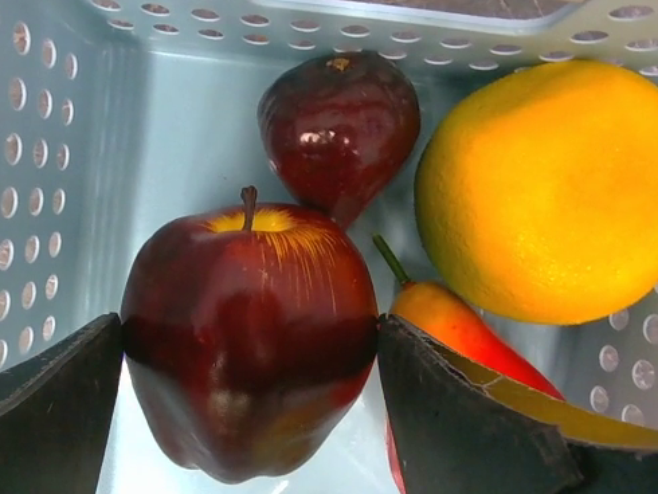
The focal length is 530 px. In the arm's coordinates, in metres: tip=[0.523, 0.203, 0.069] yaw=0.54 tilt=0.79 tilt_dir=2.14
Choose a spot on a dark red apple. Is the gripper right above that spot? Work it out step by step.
Dark red apple: at (250, 308)
Going straight down, the gripper lands at: (248, 321)
Error right in the image: about 0.002 m
Error up in the image: about 0.008 m
Image right, in the arm's axes = (cos(yaw), sin(yaw)) = (cos(0.54), sin(0.54)) = (0.858, 0.514)
Image up, in the arm's axes = (-sin(yaw), cos(yaw)) = (-0.514, 0.858)
Move = error right * image right + error up * image up = 0.002 * (0.858, 0.514) + 0.008 * (-0.514, 0.858) = (-0.002, 0.008) m
Target = tip + move = (0.523, 0.203) + (-0.002, 0.008) = (0.521, 0.211) m
Distance to move = sqrt((-0.002)^2 + 0.008^2) = 0.008 m
Lined up (within 0.02 m)? 0.008 < 0.02, so yes
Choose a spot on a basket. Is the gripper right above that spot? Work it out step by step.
Basket: at (98, 71)
Going straight down, the gripper lands at: (248, 321)
Error right in the image: about -0.055 m
Error up in the image: about 0.080 m
Image right, in the arm's axes = (cos(yaw), sin(yaw)) = (cos(0.54), sin(0.54)) = (0.858, 0.514)
Image up, in the arm's axes = (-sin(yaw), cos(yaw)) = (-0.514, 0.858)
Move = error right * image right + error up * image up = -0.055 * (0.858, 0.514) + 0.080 * (-0.514, 0.858) = (-0.088, 0.040) m
Target = tip + move = (0.523, 0.203) + (-0.088, 0.040) = (0.435, 0.243) m
Distance to move = sqrt((-0.088)^2 + 0.040^2) = 0.097 m
Lined up (within 0.02 m)? 0.097 >= 0.02, so no
